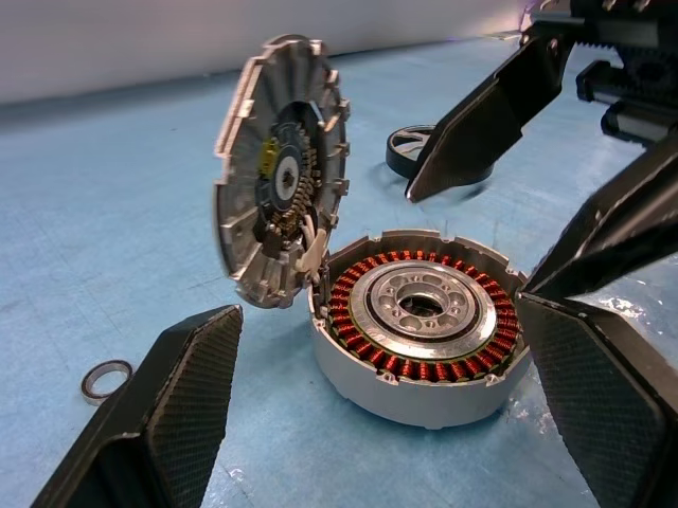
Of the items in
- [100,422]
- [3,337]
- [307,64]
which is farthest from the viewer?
[3,337]

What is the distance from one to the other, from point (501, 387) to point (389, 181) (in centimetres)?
20.1

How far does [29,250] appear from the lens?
0.225m

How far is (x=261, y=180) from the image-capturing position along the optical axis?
5.15 inches

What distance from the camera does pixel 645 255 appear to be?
0.096m

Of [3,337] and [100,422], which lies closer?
[100,422]

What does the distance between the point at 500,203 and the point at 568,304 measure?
0.748 ft

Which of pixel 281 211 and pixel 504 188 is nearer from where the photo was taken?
pixel 281 211

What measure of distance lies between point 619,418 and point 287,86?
0.115 metres

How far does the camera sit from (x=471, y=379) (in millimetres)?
147

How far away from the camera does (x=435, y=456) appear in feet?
0.489

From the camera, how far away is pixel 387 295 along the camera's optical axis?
17.5 centimetres

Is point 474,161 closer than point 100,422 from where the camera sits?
No

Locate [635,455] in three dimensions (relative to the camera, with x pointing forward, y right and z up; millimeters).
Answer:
(64, 46, -31)

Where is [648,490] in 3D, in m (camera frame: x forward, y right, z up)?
(0.062, 0.046, -0.035)

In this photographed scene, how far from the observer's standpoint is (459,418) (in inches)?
5.69

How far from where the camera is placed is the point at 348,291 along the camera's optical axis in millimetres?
179

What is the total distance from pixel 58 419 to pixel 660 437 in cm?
17.9

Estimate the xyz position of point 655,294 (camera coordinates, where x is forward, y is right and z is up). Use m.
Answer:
(0.229, 0.174, -0.021)

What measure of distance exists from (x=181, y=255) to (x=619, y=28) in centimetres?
21.5

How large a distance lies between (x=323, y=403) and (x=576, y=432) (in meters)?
0.102

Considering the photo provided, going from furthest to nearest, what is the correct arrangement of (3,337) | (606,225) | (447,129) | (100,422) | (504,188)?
(504,188) > (3,337) > (447,129) > (606,225) > (100,422)

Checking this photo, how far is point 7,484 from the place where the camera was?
13.3cm
